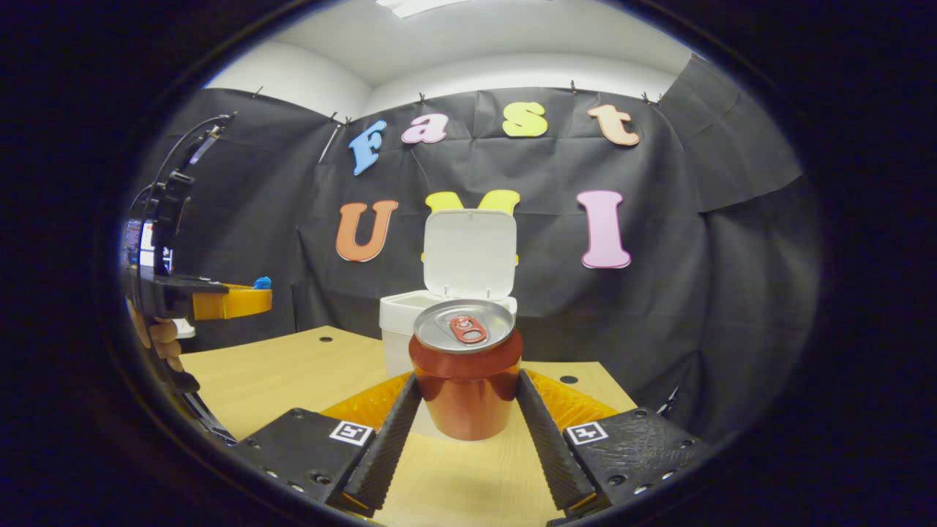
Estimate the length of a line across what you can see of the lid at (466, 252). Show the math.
Real size ≈ 19.1 cm
Opposite edges: (423, 251), (515, 255)
Size in the image = √((515 − 423)² + (255 − 251)²) = 92 px
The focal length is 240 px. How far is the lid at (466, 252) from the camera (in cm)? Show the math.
Depth = focal length × real size ÷ size in the image = 240 × 19.1 ÷ 92 = 49.8 cm
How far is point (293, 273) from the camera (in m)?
0.940
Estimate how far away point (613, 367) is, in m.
0.651
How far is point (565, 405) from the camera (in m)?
0.087
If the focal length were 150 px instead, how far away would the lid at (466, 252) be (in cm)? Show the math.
Depth = focal length × real size ÷ size in the image = 150 × 19.1 ÷ 92 = 31.1 cm
